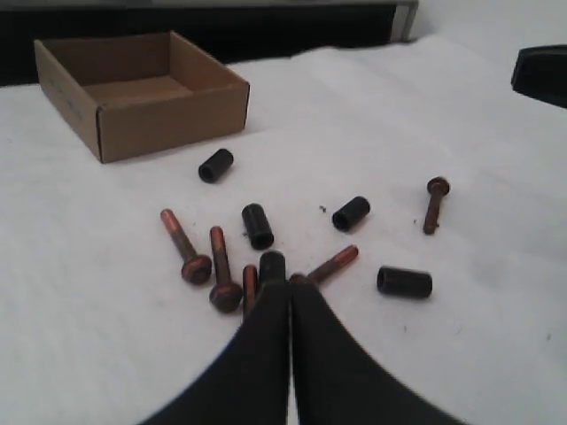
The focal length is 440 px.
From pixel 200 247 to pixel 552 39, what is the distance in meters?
0.672

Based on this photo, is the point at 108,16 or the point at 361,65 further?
the point at 361,65

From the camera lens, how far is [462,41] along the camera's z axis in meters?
0.798

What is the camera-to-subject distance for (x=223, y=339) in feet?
0.818

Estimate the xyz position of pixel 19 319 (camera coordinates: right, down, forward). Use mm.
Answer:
(-142, 68, 237)

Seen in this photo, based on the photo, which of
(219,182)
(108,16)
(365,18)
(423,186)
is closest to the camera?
(219,182)

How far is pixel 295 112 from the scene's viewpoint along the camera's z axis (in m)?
0.513

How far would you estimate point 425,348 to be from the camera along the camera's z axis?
10.69 inches

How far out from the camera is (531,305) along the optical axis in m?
0.320

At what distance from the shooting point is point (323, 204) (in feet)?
1.235

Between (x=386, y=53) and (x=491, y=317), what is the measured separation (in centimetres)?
56.0

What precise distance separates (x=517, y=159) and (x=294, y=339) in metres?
0.494

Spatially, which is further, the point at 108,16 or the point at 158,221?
the point at 108,16

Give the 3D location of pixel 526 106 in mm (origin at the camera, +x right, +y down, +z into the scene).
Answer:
(361, -129, 657)

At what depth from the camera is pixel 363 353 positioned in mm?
80

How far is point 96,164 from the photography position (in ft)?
1.191

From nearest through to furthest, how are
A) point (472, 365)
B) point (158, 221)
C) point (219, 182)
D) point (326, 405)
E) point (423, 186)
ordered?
point (326, 405) → point (472, 365) → point (158, 221) → point (219, 182) → point (423, 186)

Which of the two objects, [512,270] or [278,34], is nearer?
[512,270]

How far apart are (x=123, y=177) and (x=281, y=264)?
0.515 feet

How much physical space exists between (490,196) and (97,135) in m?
0.364

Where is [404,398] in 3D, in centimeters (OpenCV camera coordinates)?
(1.8, 3.0, 6.5)

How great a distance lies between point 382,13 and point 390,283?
2.125 ft

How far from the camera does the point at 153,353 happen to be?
23.5 centimetres
